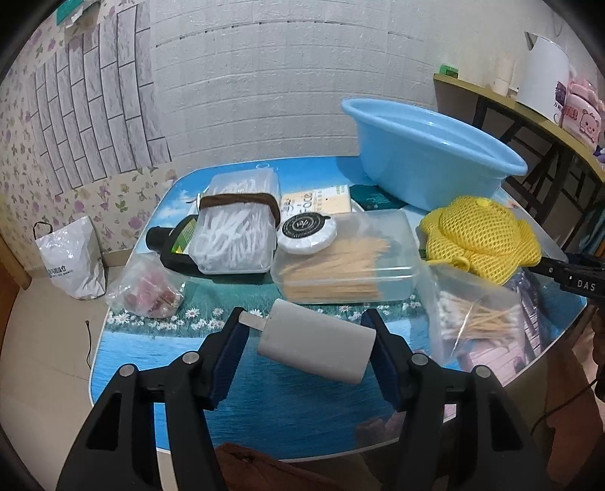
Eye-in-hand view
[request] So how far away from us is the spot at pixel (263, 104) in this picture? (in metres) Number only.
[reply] 0.573
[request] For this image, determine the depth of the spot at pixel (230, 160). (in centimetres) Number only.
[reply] 68.4
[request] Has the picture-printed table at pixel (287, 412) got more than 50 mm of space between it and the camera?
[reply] yes
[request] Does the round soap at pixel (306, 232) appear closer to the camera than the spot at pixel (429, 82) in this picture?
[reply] yes
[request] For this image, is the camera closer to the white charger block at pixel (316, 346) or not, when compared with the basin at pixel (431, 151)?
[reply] yes
